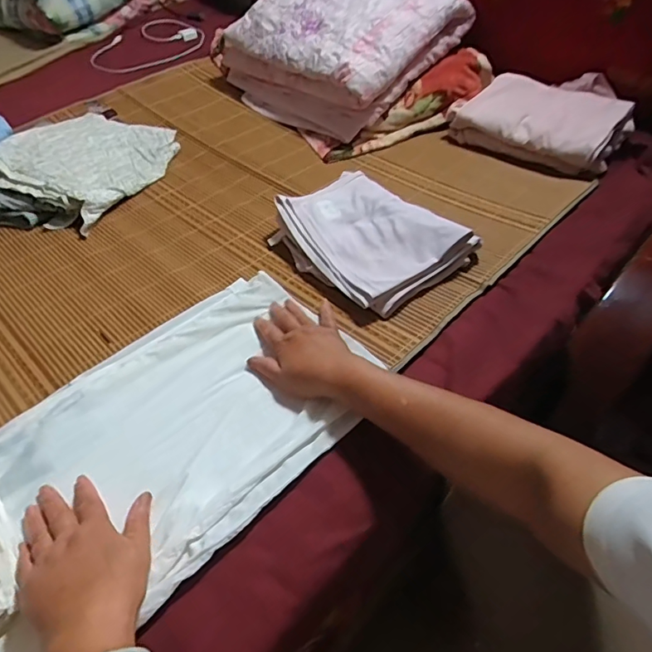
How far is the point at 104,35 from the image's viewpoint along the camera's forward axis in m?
1.287

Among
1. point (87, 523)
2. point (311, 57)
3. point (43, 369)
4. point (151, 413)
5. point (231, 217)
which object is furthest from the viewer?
point (311, 57)

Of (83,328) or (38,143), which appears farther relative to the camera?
(38,143)

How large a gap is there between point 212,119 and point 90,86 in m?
0.346

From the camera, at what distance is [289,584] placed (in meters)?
0.434

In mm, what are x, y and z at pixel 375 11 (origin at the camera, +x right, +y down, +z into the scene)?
(97, -621, 940)

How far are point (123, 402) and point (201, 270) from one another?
0.254 meters

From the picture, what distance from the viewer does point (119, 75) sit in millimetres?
1184

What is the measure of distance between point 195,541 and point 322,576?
0.121 metres

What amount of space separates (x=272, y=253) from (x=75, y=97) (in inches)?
28.75

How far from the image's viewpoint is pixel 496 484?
409 mm

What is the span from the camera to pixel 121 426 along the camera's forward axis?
525 mm

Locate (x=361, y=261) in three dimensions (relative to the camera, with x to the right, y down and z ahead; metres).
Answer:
(0.049, -0.090, 0.666)

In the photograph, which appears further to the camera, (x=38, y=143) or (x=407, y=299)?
(x=38, y=143)

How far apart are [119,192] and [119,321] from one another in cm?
30.1

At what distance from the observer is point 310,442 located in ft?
1.673

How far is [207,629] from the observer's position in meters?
0.403

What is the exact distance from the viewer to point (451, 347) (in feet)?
1.960

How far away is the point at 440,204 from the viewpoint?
83.4 centimetres

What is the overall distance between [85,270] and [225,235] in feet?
0.707

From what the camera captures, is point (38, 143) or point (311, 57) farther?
point (311, 57)

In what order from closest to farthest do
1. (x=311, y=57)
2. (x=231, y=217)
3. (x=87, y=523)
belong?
(x=87, y=523)
(x=231, y=217)
(x=311, y=57)

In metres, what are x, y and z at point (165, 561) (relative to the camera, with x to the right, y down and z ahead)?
(-0.141, 0.207, 0.423)
